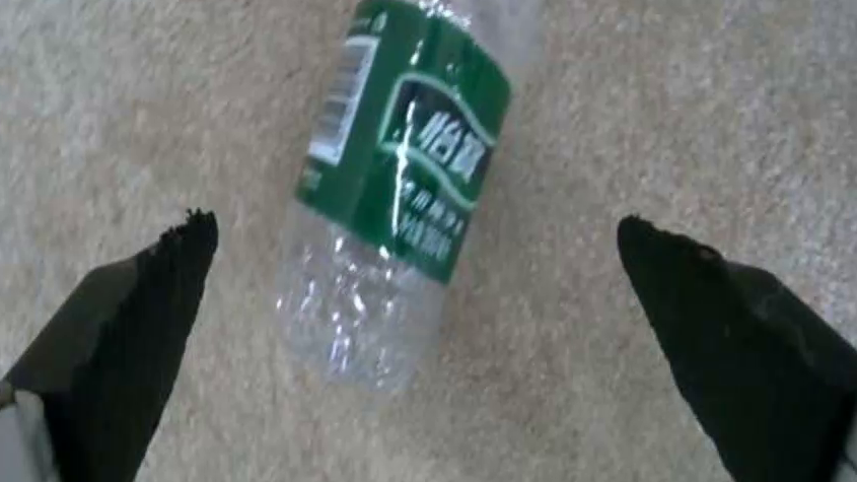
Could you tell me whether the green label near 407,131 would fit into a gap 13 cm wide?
Yes

